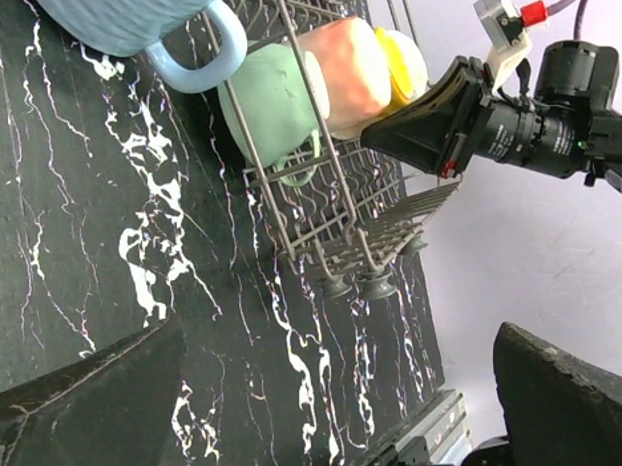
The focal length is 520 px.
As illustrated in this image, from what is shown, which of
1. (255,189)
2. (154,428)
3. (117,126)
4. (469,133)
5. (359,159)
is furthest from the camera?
(359,159)

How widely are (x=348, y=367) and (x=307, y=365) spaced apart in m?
0.075

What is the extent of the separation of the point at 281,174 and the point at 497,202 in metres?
0.480

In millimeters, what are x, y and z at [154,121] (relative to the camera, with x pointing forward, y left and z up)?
(353, 102, 73)

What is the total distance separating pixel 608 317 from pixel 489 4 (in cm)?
46.4

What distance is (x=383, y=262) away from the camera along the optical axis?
0.370 metres

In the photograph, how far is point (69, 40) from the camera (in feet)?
1.014

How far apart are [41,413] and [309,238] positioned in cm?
41.1

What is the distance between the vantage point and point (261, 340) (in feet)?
1.291

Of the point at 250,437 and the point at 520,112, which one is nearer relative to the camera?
the point at 250,437

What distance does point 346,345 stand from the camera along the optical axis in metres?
0.508

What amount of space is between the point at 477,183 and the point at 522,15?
0.372 metres

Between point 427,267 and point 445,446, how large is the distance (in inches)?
10.39

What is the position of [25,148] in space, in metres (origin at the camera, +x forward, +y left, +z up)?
(0.268, 0.141, 0.042)

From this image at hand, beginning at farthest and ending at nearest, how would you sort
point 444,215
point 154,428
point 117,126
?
point 444,215 → point 117,126 → point 154,428

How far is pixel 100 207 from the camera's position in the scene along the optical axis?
11.74 inches

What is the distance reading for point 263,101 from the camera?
0.373 metres

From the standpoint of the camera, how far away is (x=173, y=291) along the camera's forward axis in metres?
0.329

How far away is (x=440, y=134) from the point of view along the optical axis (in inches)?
19.17

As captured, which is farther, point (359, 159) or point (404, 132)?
point (359, 159)

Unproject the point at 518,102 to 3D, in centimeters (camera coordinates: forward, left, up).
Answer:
(47.5, -19.2, 11.9)

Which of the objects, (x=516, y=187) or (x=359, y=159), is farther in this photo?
(x=516, y=187)

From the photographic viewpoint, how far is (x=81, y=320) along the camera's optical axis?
0.270 meters
